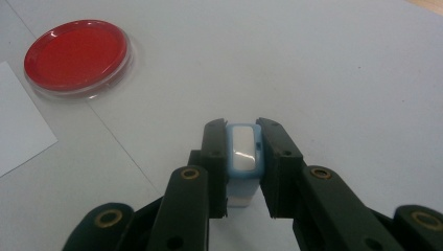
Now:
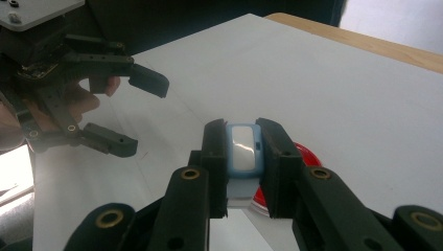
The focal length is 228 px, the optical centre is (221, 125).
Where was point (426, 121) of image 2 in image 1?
[263, 0]
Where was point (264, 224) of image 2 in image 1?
[53, 108]
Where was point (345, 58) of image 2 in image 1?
out of view
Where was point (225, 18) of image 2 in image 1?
out of view
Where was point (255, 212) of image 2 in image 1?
[47, 99]
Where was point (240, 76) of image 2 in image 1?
out of view
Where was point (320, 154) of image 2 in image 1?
[142, 36]
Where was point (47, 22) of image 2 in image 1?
out of view
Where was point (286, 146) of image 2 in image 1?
on the gripper
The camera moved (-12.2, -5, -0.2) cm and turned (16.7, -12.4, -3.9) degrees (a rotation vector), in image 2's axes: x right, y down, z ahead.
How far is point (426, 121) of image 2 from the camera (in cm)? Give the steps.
In image 1: (263, 0)
Lens distortion: small
Corrected for the turn = (263, 0) rotated by (-16.7, 12.4, 3.9) degrees = (316, 76)
Shift in x = 316 - 426 = -110 px
Pixels from centre = 316 - 221 = 95 px
Depth = (focal length × move right - pixels from centre × move ahead) / shift = (228 × (-12.2) - 95 × (-0.2)) / (-110) = (-2781.6 - (-19)) / (-110) = -2762.6 / (-110) = 25.1 cm
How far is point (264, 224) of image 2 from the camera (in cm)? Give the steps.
In image 1: (53, 108)
Lens distortion: small
Corrected for the turn = (53, 108) rotated by (-16.7, 12.4, 3.9) degrees = (117, 165)
Shift in x = 117 - 264 = -147 px
Pixels from centre = 117 - 221 = -104 px
Depth = (focal length × move right - pixels from centre × move ahead) / shift = (228 × (-12.2) - (-104) × (-0.2)) / (-147) = (-2781.6 - 20.8) / (-147) = -2802.4 / (-147) = 19.1 cm
